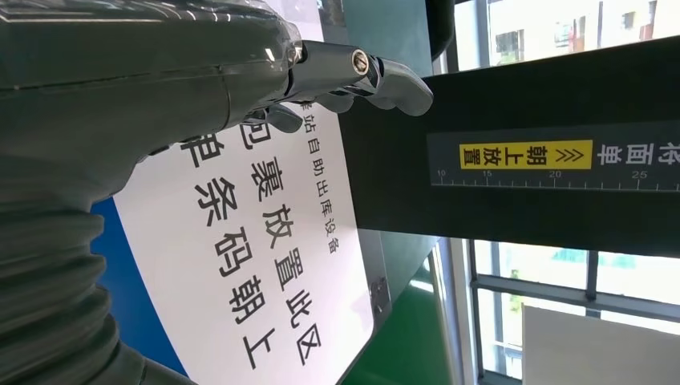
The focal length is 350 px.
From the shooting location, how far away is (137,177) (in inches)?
6.99
